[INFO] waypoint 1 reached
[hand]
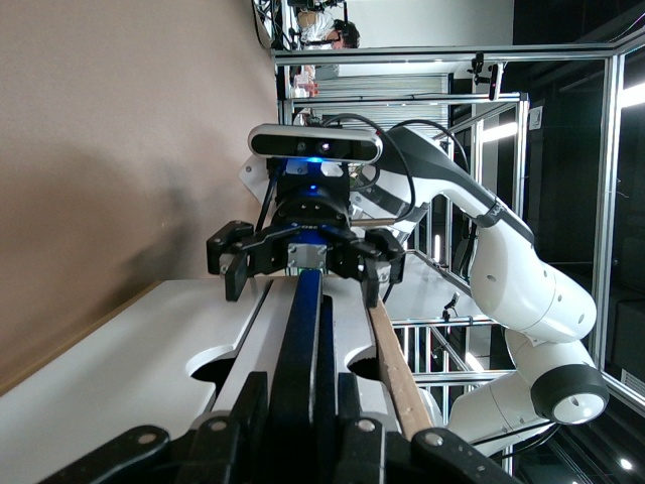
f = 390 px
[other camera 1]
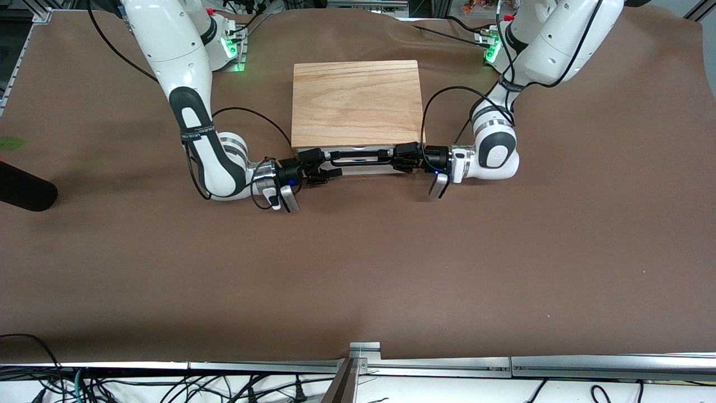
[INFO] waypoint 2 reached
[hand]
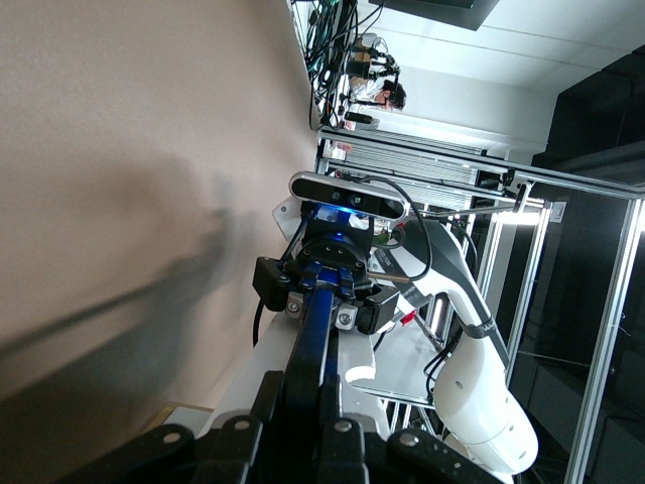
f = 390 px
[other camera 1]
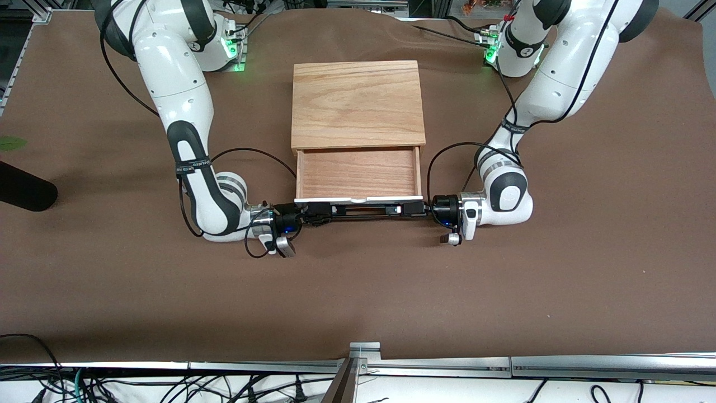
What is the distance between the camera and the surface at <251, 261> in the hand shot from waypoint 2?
Roughly 70.6 cm.

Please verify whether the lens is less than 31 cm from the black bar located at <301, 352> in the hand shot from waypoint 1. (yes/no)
Yes.

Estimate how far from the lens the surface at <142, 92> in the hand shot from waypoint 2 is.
Roughly 26.4 cm.

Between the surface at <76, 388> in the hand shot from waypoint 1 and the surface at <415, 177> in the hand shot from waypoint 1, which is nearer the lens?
The surface at <76, 388> in the hand shot from waypoint 1.

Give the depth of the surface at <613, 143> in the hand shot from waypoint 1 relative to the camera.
Roughly 138.5 cm.

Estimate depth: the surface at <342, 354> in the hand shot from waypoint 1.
Roughly 21.6 cm.

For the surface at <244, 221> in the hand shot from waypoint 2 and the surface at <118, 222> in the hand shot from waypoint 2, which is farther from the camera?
The surface at <244, 221> in the hand shot from waypoint 2.

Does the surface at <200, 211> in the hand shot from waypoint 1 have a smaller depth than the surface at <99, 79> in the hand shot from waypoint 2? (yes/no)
No.

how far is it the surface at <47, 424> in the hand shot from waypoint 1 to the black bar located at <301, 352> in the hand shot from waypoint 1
Roughly 11.7 cm.

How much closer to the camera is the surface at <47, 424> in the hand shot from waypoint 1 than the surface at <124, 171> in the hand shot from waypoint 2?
9.2 cm.

